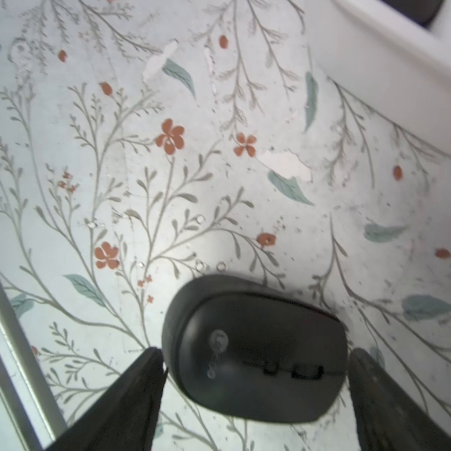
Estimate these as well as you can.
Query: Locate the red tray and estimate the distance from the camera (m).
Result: not in this picture
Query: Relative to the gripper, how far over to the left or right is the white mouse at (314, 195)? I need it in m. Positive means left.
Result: not in the image
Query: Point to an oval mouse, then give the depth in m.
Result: (249, 324), 0.120 metres
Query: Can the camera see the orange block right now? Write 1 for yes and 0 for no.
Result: 0
